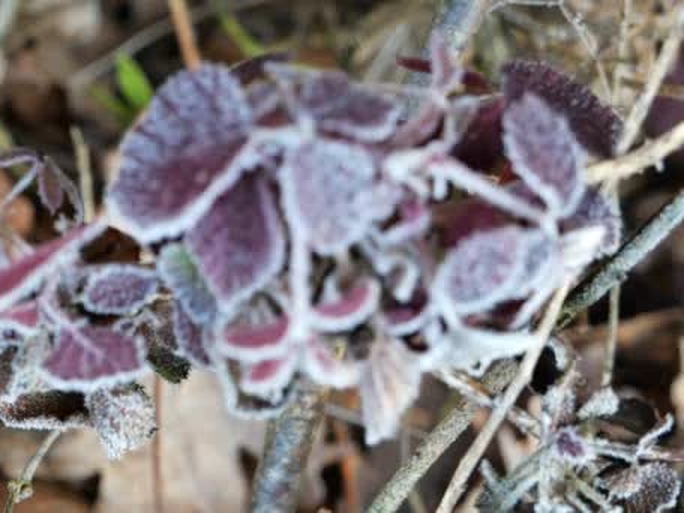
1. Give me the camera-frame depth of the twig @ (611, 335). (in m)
0.324 meters.
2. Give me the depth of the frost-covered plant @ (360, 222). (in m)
0.219 meters.
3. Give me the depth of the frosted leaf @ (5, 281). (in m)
0.230 meters.
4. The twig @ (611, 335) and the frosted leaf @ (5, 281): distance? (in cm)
14.6 centimeters.
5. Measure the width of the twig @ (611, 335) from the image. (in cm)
0.2 centimeters.
